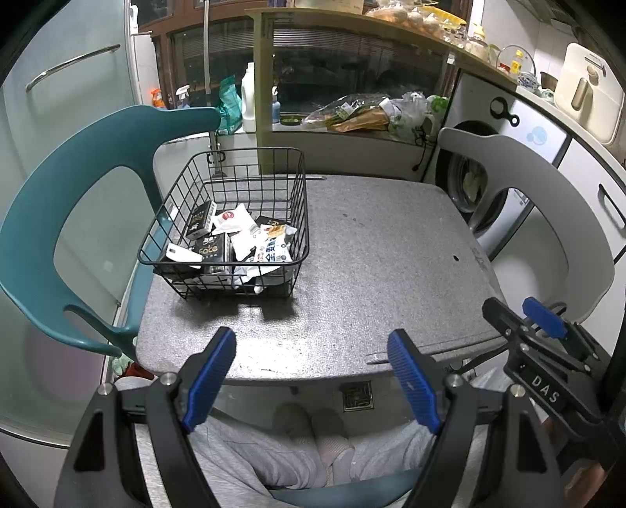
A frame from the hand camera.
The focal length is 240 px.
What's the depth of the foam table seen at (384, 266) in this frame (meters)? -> 0.409
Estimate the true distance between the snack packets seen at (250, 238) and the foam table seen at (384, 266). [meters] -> 0.230
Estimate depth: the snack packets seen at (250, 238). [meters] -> 0.329
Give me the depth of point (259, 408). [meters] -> 0.682
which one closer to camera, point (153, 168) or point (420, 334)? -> point (420, 334)
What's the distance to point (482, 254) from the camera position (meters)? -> 0.449
